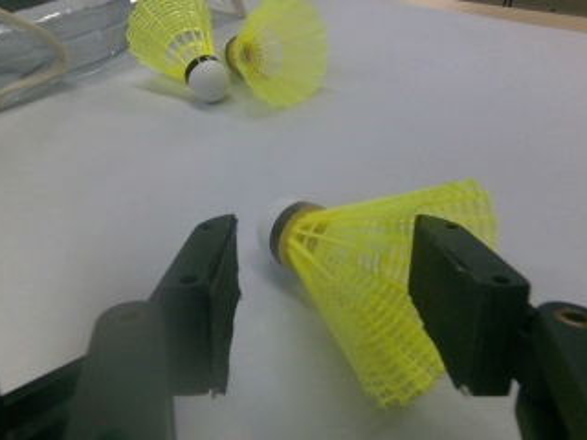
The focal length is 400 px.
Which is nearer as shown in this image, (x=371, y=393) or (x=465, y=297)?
(x=465, y=297)

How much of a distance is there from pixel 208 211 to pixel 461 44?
24.4cm

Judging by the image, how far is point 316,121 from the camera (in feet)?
0.790

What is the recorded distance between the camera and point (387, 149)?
0.705 ft

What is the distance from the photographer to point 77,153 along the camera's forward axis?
0.236 m

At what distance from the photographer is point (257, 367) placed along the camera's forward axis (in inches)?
5.20

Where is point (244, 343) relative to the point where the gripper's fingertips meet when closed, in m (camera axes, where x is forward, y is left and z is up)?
(0.026, 0.025, -0.037)

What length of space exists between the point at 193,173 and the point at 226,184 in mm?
22

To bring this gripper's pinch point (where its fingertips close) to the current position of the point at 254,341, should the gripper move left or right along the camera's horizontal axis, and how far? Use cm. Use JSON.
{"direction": "left", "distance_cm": 2.1}

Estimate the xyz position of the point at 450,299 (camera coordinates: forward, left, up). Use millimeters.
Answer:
(78, -31, -16)

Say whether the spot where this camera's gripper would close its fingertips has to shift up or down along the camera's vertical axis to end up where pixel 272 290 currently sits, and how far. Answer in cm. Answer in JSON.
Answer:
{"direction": "down", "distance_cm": 2.1}

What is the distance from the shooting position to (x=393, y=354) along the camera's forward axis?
12.8cm

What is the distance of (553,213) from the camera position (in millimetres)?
172

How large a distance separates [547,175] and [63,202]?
24.0 centimetres

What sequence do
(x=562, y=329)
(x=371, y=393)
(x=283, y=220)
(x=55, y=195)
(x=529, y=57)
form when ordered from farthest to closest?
(x=529, y=57)
(x=55, y=195)
(x=283, y=220)
(x=371, y=393)
(x=562, y=329)

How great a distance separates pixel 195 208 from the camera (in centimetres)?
19.2

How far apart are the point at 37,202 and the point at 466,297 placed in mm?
212

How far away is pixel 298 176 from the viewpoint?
20.4 cm

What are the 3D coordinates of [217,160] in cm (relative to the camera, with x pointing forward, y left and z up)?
(22.1, 4.2, 3.3)

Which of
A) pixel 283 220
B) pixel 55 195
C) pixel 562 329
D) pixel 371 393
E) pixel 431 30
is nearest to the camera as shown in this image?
pixel 562 329

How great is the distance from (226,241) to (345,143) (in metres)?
0.148

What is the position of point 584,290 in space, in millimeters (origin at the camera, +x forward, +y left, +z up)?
(144, -105, -26)

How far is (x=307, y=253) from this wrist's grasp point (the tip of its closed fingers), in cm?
2.1

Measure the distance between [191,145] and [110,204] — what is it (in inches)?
2.31

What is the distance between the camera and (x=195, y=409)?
0.124 meters

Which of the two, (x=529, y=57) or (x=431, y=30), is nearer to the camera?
(x=529, y=57)

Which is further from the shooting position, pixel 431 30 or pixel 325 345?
pixel 431 30
